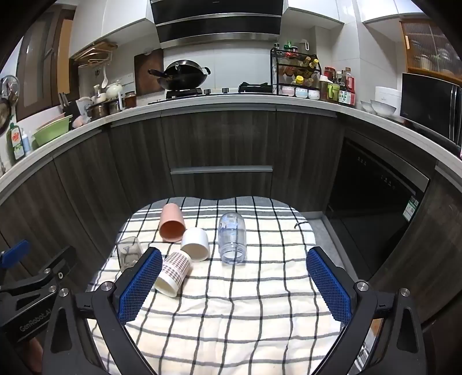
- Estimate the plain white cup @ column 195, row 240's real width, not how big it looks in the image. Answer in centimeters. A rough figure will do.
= 6
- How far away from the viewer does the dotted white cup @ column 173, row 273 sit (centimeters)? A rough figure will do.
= 32
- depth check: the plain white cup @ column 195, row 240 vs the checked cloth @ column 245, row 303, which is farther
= plain white cup
